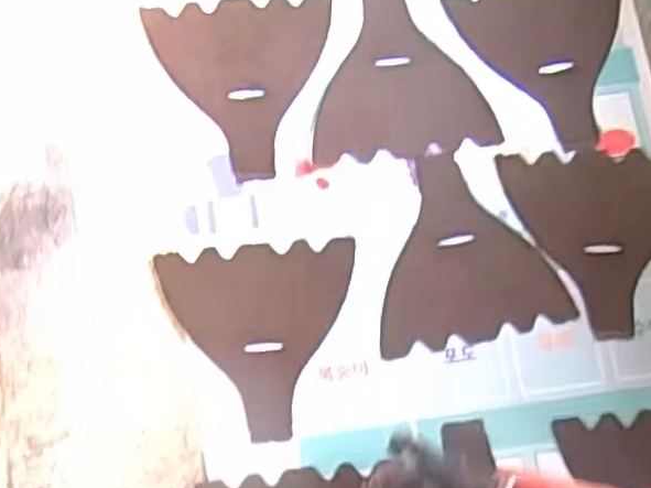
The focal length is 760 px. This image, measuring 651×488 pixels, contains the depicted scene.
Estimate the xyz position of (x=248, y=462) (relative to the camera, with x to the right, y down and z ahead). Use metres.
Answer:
(-0.054, 0.152, 0.528)

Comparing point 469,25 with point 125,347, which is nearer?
point 125,347

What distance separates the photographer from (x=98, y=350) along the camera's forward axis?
535 millimetres

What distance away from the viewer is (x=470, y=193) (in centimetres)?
57.9

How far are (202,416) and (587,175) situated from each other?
13.14 inches

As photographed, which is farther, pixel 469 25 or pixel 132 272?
pixel 469 25

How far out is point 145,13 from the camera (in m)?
0.558

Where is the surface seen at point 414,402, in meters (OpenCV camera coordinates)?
(0.063, 0.112, 0.549)

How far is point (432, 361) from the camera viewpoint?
1.825 feet

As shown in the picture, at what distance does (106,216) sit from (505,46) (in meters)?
0.328

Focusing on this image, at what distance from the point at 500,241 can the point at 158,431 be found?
11.18 inches

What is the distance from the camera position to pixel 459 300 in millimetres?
566

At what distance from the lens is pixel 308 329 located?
0.548 metres

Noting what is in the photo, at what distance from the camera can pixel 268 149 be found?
56.2 cm

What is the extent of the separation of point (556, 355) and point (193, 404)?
0.859 feet

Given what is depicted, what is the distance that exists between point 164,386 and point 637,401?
33.5cm

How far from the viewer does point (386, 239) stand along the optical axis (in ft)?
1.846

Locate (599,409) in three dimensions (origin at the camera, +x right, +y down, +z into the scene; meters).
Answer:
(0.192, 0.116, 0.558)

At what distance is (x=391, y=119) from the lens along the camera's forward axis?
576 millimetres

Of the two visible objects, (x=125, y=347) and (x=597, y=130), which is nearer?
(x=125, y=347)

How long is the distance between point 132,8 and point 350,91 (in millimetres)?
173
